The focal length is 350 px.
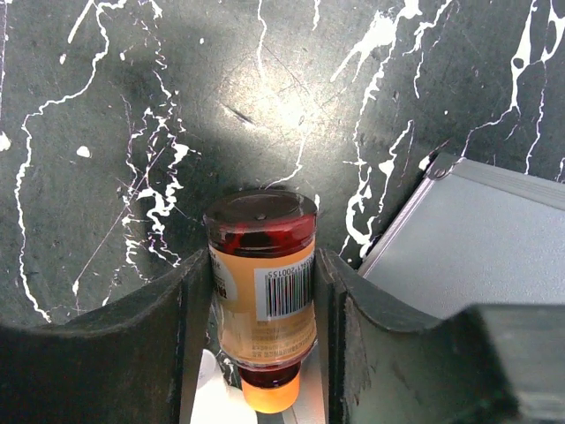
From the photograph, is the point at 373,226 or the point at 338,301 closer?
the point at 338,301

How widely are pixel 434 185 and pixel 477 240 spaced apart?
43 millimetres

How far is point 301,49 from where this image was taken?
143mm

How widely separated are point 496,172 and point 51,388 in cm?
15.8

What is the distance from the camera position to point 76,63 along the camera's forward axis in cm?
12.5

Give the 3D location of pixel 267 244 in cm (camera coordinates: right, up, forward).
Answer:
(-0.6, -1.0, 11.9)

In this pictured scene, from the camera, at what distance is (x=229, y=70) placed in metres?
0.139

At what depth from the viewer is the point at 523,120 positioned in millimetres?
181

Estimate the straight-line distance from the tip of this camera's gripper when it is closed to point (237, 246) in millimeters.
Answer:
30

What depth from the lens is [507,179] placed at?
5.35 inches

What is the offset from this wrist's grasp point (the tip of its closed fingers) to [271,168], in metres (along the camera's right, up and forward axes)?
(0.003, 0.038, 0.007)

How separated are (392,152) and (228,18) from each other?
0.308 ft

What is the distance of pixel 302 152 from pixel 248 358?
9.0 centimetres

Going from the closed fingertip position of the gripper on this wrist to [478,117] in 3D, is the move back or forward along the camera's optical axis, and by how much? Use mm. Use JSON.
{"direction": "forward", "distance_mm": 24}

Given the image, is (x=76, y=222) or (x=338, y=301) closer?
(x=338, y=301)

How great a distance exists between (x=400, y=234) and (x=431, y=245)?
0.072ft

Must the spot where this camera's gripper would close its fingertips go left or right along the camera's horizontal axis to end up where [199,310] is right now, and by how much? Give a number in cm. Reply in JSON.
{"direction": "left", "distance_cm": 1.9}

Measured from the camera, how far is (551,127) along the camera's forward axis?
0.613ft

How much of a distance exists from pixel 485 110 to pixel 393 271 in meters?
0.094

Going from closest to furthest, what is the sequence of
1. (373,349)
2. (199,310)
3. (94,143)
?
(373,349)
(199,310)
(94,143)

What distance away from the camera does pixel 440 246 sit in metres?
0.148

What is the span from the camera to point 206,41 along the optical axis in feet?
0.436

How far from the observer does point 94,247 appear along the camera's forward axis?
0.489 feet

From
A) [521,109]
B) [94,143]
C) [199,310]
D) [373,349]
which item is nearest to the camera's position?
[373,349]

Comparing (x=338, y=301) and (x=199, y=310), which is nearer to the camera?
(x=338, y=301)

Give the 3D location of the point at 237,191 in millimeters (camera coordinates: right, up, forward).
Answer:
(-21, 11, 156)

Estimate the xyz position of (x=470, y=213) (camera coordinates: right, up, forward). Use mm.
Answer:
(78, 1, 143)
